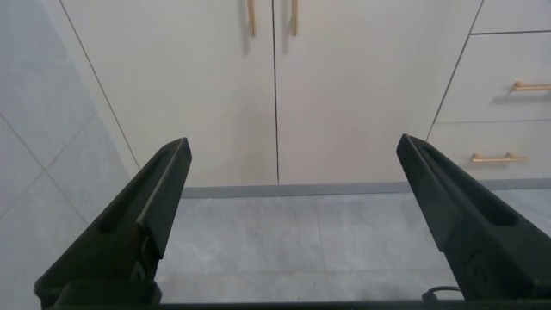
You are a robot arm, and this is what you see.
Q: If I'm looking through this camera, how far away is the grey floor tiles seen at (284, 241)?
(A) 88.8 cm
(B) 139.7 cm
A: A
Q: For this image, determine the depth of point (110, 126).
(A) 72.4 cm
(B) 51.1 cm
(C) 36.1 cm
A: A
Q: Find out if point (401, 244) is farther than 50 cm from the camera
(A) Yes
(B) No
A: A
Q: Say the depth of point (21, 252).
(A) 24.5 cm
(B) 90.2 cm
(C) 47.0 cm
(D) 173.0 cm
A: C
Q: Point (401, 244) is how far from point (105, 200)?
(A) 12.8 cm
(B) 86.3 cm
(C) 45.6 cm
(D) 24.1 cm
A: B
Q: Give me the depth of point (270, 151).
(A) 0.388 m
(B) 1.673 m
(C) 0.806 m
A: C
